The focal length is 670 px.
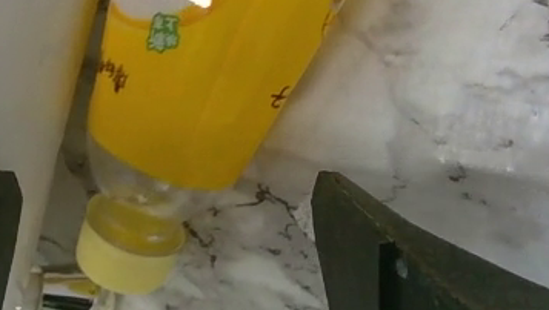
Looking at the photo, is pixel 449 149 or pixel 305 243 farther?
pixel 305 243

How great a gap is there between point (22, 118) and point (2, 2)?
0.033 metres

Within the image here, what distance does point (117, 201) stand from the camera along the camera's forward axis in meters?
0.187

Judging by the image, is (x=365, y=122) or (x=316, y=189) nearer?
(x=316, y=189)

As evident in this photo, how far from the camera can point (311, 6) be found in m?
0.154

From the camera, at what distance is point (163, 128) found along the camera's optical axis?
6.41 inches

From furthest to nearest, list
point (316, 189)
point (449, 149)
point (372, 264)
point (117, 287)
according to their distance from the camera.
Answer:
point (117, 287)
point (449, 149)
point (316, 189)
point (372, 264)

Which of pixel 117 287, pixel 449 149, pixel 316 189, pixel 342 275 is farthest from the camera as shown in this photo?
pixel 117 287

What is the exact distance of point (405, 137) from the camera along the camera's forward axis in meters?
0.181

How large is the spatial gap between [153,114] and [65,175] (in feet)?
0.325

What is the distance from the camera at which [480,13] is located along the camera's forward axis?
17.0 cm

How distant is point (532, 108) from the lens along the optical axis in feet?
0.539

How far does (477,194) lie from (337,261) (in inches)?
2.22

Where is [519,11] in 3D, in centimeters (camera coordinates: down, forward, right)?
(-3.5, 16.5, 5.8)

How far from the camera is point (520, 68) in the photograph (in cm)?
16.6

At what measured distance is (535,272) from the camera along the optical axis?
0.166 metres

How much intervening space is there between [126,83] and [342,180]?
2.33 inches

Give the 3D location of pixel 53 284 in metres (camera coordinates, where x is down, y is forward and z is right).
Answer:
(0.044, 0.222, -0.075)

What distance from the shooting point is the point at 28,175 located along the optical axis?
0.572 ft

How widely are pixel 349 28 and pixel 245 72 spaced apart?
44 mm

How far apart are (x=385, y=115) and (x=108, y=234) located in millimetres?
84

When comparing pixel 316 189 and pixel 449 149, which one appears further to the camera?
pixel 449 149

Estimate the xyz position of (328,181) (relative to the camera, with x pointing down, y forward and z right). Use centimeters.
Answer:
(0.5, 14.0, 1.1)
